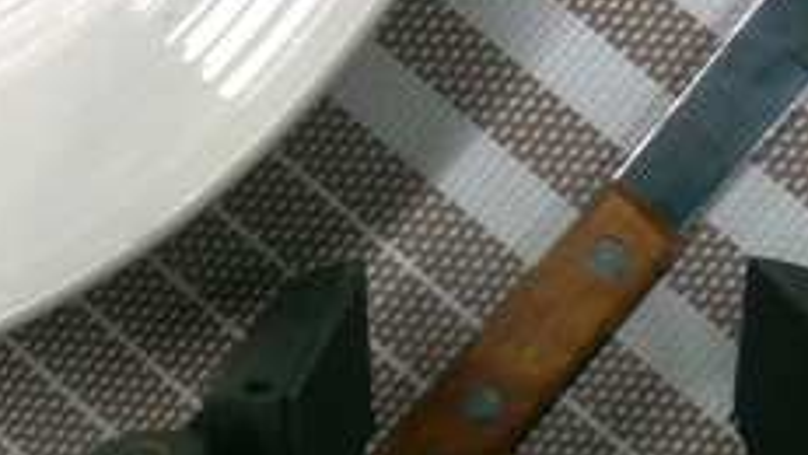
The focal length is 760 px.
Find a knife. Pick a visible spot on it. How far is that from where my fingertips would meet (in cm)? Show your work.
Where the fingertips would meet: at (561, 313), depth ≈ 11.4 cm
Knife: at (449, 446), depth ≈ 11.2 cm
Ahead = object depth - fingertip depth = 11.2 - 11.4 = -0.2 cm
Right of the fingertips ≈ -1.7 cm
Down from the fingertips ≈ 1.9 cm
Distance = sqrt(ahead^2 + right^2 + down^2) = sqrt((-0.2)^2 + (-1.7)^2 + 1.9^2) = 2.6 cm
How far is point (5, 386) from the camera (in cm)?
12.3
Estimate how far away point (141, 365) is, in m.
0.122
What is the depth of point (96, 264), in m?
0.090
